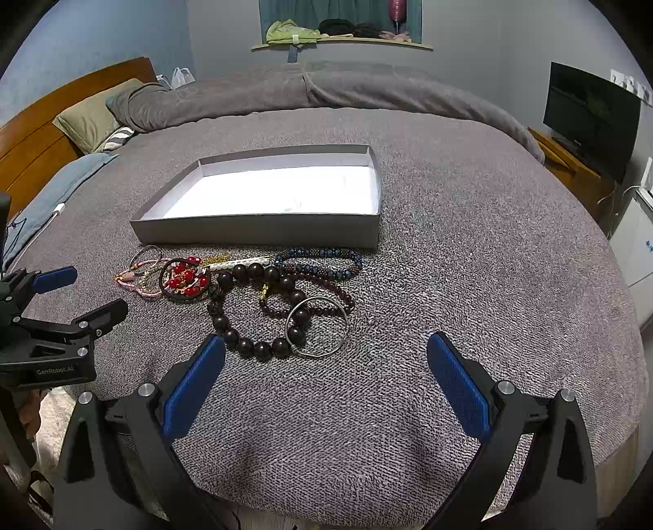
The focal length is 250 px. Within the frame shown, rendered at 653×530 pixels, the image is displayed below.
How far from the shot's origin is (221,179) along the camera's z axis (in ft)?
1.211

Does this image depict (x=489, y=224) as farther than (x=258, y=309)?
Yes

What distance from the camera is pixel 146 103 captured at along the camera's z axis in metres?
0.829

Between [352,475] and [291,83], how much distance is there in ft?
3.192

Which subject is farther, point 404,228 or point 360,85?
point 360,85

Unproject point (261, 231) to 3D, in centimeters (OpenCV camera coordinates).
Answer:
(-5.7, -3.4, 22.8)

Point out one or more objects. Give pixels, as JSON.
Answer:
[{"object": "dark bead bracelet", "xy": [253, 347]}]

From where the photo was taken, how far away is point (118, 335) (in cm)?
19.2

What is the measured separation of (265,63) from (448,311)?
254.5 cm

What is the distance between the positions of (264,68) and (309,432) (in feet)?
5.235

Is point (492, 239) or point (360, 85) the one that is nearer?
point (492, 239)

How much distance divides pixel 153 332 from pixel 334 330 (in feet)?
0.565

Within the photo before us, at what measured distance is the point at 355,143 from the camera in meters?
0.440

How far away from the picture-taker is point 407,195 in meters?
0.291

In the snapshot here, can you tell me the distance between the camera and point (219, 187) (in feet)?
1.146

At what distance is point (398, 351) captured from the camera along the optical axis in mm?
177

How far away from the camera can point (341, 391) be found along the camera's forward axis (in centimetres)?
16.4

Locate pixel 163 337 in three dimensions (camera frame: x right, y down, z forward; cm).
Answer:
(-14.9, 6.5, 19.3)
